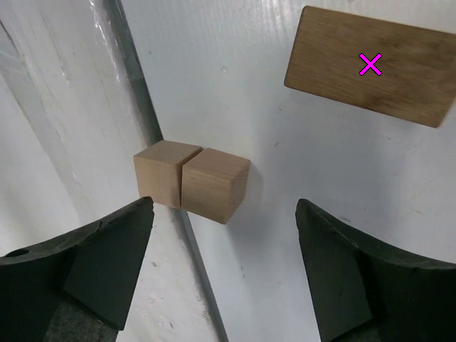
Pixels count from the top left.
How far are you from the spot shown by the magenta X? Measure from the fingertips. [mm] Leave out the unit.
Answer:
93
